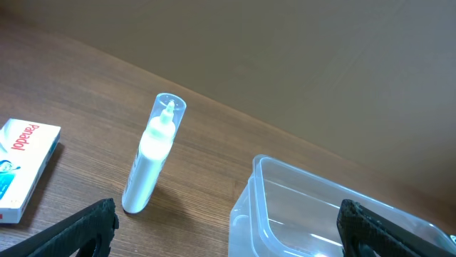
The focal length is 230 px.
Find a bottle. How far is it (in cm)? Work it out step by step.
Pixel: (168, 110)
Endpoints: (138, 149), (165, 159)
Size in the image = sqrt((165 - 138)^2 + (159 - 149)^2) = 29 px
Real size: about 2.6 cm
Distance = focal length * real size / size in the image = 230 * 2.6 / 29 = 20.6 cm
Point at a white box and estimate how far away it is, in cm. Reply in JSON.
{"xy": [29, 138], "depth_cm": 24.8}
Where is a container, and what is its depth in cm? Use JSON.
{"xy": [286, 210], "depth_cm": 31.3}
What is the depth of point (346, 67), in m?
0.549
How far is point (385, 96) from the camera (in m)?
0.582
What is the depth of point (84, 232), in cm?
7.5
